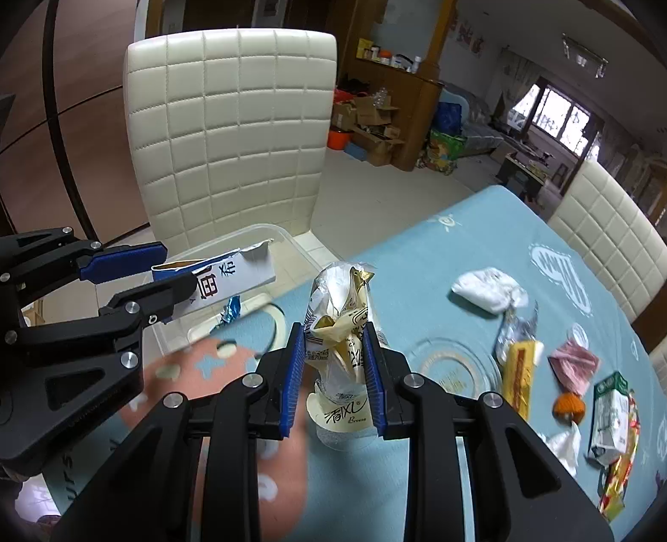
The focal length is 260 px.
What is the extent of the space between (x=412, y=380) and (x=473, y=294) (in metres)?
0.165

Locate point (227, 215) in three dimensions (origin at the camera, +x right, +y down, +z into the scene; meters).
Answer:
(-0.217, -0.114, 0.501)

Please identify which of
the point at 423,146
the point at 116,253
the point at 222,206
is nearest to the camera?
the point at 116,253

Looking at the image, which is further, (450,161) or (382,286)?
(450,161)

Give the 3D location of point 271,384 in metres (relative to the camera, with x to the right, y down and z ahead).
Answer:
(-0.020, 0.037, 0.078)

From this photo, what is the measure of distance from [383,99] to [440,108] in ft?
2.285

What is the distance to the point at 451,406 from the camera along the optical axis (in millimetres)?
65

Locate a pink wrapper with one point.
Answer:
[573,364]

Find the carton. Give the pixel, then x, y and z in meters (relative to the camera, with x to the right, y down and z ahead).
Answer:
(230,277), at (-0.063, 0.004, 0.153)

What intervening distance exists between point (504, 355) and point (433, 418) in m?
0.174

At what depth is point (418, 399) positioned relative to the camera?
0.225ft

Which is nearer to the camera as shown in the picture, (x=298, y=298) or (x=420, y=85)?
(x=298, y=298)

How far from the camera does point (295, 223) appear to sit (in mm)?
647

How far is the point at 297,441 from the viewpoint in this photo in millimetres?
126

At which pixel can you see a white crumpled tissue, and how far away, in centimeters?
[487,288], 20.9 centimeters

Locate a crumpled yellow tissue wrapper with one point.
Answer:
(339, 332)

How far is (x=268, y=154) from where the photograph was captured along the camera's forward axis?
1.511ft

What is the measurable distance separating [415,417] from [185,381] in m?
0.138

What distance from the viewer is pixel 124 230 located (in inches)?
42.88

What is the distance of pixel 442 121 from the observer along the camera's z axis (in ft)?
6.810

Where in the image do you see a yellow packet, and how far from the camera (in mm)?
[519,375], 145 mm

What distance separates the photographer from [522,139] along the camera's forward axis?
3841 mm
